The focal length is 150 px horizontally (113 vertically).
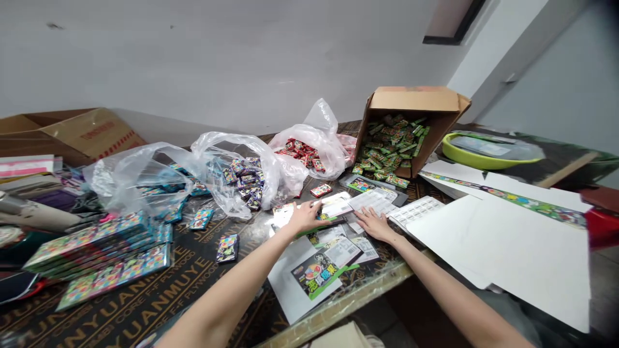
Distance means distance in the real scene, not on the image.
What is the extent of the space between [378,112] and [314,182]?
0.528 m

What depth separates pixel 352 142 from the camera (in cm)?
78.0

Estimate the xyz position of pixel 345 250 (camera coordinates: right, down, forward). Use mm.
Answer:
(90, 289, 425)

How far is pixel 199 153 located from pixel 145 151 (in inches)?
4.93

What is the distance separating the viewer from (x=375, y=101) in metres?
0.539

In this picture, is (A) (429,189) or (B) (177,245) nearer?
(B) (177,245)

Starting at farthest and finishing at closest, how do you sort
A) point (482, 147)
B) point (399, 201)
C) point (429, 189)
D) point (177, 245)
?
point (482, 147) > point (429, 189) > point (399, 201) > point (177, 245)

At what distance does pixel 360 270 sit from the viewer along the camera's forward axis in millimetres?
390

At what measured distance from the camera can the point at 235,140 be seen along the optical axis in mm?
542

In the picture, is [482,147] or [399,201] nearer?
[399,201]

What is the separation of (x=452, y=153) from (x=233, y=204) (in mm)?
1074

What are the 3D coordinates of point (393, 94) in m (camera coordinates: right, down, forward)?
(0.290, -0.378, 0.550)

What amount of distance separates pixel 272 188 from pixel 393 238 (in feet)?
1.337

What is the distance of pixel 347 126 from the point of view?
1.269m

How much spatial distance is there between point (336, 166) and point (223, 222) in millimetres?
498

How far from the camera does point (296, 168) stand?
572 millimetres

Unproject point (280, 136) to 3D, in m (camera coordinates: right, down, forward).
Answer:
(-0.156, -0.237, 0.737)

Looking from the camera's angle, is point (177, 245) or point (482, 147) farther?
point (482, 147)

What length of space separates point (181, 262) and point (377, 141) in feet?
3.281

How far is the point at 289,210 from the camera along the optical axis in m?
0.537

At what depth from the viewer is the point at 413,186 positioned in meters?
0.660

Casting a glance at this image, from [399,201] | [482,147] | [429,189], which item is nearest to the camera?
[399,201]

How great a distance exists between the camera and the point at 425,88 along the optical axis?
0.607m
